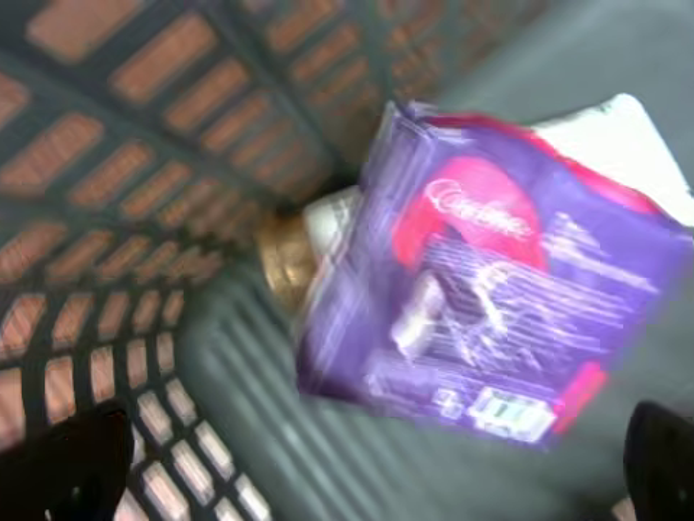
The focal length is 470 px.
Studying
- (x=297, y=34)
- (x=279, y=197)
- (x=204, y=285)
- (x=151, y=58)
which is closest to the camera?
(x=151, y=58)

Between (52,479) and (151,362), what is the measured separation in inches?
6.77

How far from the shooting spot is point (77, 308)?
0.607 feet

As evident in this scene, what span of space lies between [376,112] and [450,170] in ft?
0.364

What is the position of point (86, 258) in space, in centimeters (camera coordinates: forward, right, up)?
(16.6, -9.0, 0.1)

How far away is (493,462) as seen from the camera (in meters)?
0.256

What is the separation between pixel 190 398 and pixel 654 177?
0.878ft

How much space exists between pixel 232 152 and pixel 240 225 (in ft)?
0.204

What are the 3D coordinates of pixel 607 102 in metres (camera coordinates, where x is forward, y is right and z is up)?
(0.251, 0.145, 0.088)

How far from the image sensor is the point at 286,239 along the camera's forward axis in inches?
8.98

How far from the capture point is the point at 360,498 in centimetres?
26.6

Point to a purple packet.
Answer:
[486, 275]

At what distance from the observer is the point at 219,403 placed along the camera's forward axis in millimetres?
262

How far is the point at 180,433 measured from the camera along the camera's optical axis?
23.0 centimetres

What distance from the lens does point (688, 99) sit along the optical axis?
244 millimetres

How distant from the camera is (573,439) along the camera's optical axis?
0.822 feet

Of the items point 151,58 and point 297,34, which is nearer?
point 151,58

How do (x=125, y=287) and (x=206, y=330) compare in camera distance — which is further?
(x=206, y=330)
